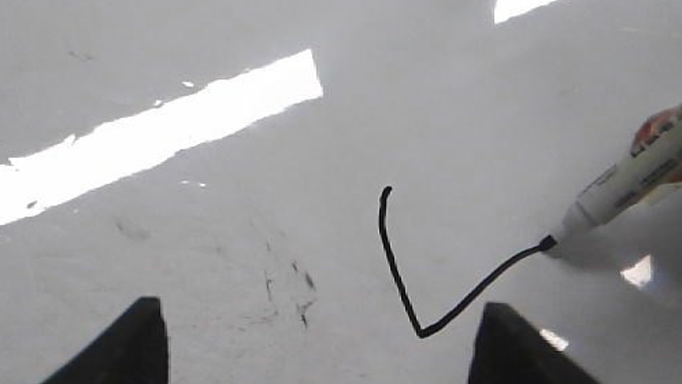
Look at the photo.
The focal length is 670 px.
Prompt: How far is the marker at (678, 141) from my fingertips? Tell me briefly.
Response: 0.186 meters from the fingertips.

